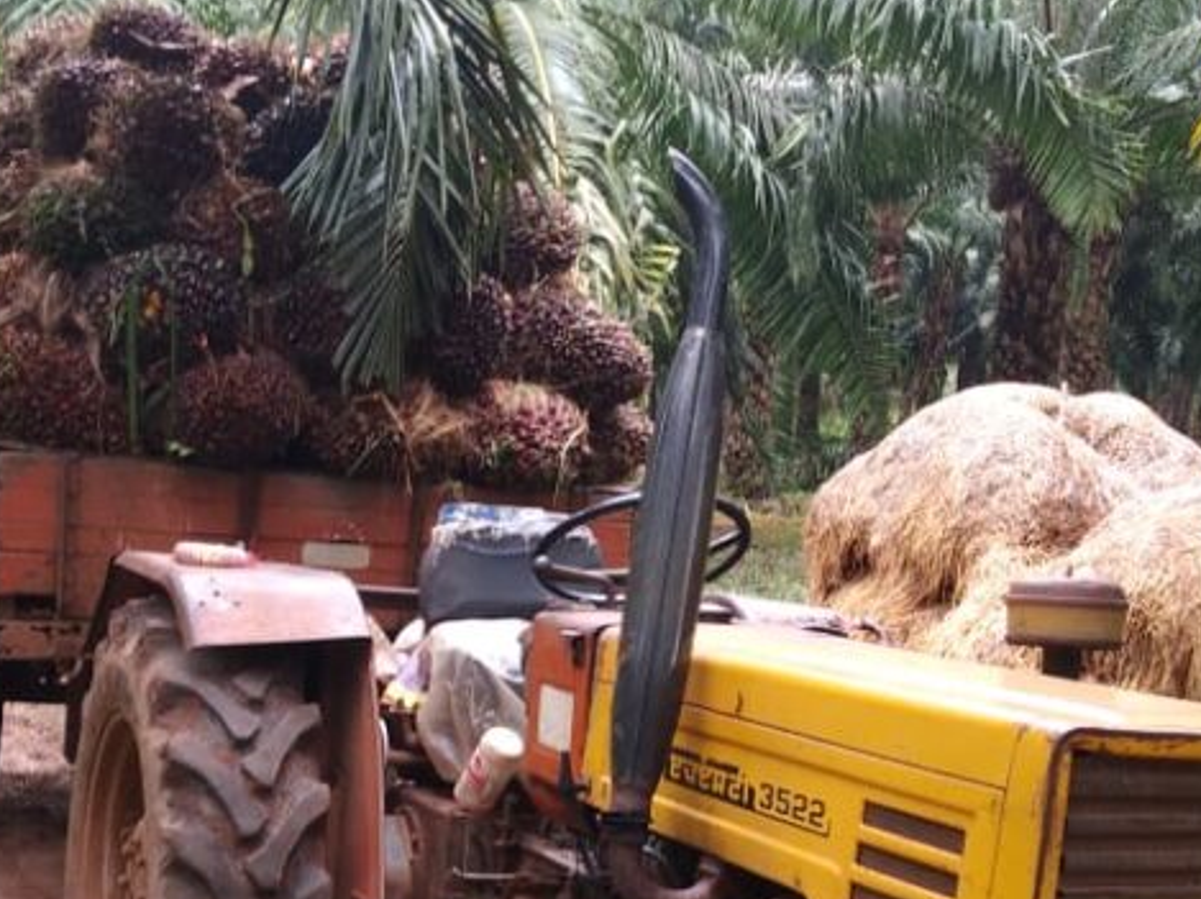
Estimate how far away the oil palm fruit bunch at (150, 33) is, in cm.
637.7
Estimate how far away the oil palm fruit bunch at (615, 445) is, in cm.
640.8
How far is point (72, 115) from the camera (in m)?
6.285
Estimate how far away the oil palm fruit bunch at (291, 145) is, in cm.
650.0
